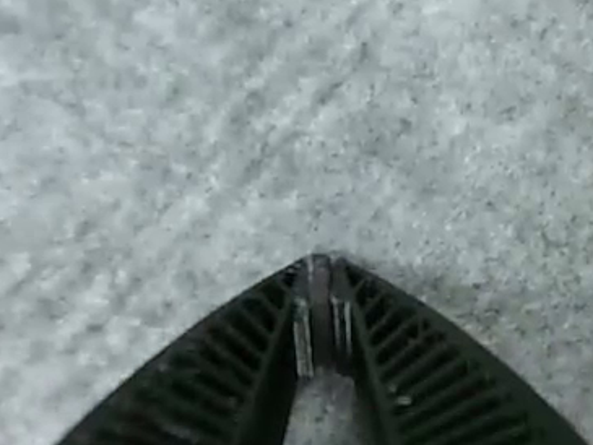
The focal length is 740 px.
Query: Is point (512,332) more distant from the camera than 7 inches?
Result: No.
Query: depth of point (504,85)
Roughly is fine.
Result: Approx. 5 inches.
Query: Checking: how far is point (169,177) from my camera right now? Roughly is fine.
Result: Approx. 5 inches.
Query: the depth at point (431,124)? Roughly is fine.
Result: Approx. 5 inches.
